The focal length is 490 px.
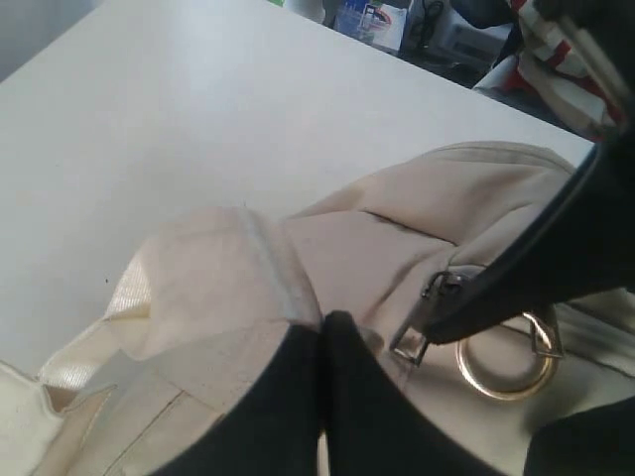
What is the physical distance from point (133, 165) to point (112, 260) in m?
0.098

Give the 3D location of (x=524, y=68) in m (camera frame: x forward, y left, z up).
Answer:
(0.897, -0.379, 0.268)

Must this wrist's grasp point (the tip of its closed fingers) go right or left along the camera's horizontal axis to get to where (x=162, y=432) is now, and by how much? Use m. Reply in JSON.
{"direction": "left", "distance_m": 0.094}

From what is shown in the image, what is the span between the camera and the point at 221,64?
1.756 ft

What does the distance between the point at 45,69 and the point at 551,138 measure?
538mm

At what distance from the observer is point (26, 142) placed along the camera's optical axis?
0.430 m

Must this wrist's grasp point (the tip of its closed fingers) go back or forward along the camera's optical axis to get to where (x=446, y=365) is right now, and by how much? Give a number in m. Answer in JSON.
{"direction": "forward", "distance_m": 0.209}

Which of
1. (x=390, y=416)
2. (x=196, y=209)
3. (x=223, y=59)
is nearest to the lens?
(x=390, y=416)

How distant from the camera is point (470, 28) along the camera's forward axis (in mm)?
1488

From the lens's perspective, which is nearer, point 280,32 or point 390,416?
point 390,416

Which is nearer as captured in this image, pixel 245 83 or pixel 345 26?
pixel 245 83

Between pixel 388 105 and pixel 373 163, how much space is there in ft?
0.303

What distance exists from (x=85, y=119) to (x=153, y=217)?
0.432 feet

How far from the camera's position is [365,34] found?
4.844 feet

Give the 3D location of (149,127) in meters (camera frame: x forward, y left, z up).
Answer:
(0.464, 0.158, 0.084)

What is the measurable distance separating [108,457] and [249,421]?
0.276m

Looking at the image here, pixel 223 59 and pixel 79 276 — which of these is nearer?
pixel 79 276

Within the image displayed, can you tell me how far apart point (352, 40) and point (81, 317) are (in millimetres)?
439

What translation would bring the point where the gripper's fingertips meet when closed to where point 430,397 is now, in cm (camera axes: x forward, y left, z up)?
(20.9, -7.5, -9.0)

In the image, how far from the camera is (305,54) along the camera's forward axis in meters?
0.571

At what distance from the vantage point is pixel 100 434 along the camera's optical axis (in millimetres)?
302

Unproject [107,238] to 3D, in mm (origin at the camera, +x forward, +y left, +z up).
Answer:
(385, 163, -18)

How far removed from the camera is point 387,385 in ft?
0.272

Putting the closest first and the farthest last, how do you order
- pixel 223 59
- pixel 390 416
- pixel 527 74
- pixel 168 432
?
pixel 390 416 → pixel 168 432 → pixel 223 59 → pixel 527 74

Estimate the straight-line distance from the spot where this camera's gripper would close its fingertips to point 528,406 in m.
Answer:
0.256

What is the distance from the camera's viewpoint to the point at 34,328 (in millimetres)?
335

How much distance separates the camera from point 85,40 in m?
0.524
